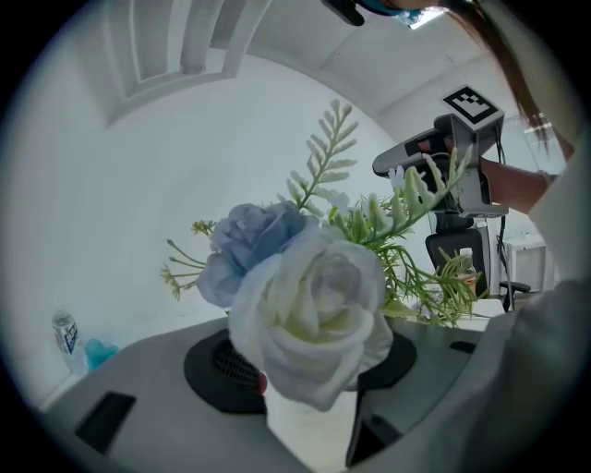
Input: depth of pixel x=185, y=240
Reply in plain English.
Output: About 33.8 cm.
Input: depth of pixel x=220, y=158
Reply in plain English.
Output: About 41.7 cm.
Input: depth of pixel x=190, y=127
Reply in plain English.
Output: About 36.4 cm.
